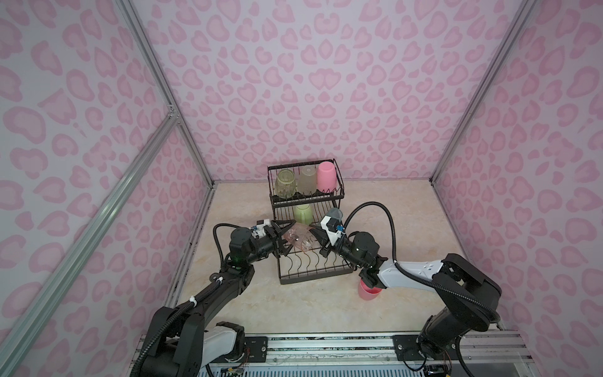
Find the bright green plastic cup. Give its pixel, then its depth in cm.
(285, 187), 84.7 cm
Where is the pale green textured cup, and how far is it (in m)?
(306, 180), 0.872 m
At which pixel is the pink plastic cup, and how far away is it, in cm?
(326, 178), 87.8 cm
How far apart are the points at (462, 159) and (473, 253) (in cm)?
41.1
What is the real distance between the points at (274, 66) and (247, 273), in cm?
72.1
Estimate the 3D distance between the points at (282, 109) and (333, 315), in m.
0.813
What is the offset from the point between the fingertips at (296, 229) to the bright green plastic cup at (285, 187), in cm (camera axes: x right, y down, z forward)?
-4.2, -14.6, 5.4
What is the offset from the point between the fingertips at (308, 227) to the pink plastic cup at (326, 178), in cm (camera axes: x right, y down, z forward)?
6.8, -17.2, 10.4
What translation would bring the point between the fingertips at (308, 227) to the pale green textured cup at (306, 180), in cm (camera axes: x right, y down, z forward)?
-0.7, -16.5, 9.8
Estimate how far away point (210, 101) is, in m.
0.937
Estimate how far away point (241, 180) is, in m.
1.262
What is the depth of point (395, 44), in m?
0.806
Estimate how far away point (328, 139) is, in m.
1.081
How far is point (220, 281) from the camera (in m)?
0.560
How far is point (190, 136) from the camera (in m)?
1.030
